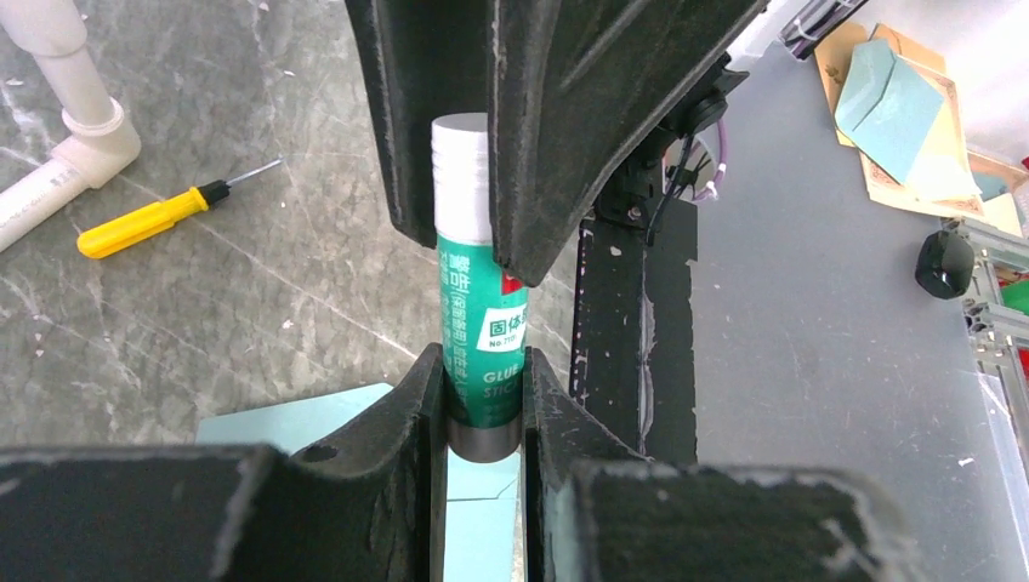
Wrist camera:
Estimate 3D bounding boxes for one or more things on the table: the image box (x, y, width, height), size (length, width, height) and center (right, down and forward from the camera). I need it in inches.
yellow screwdriver: [78, 158, 205, 101]; [5.4, 0.7, 0.7]; [-9.3, -2.4, 14.9] in

